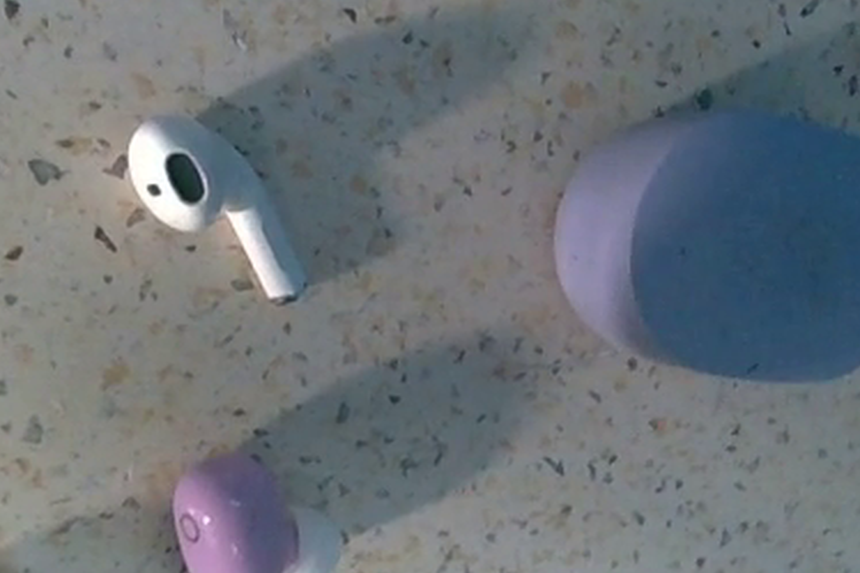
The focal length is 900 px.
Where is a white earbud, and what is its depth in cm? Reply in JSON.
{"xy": [192, 178], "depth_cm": 11.2}
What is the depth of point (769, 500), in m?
0.177
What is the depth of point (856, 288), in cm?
13.9
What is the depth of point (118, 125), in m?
0.123
